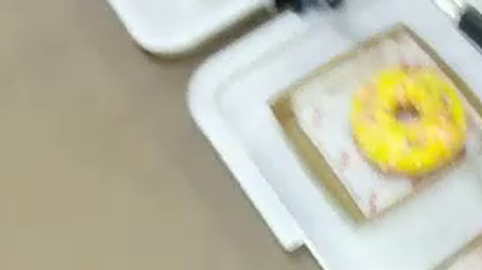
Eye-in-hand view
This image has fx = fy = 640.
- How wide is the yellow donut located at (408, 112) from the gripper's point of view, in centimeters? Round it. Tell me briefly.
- The yellow donut located at (408, 112) is roughly 9 centimeters across.
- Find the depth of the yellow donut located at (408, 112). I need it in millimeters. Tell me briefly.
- The estimated depth of the yellow donut located at (408, 112) from the camera is 498 millimeters.
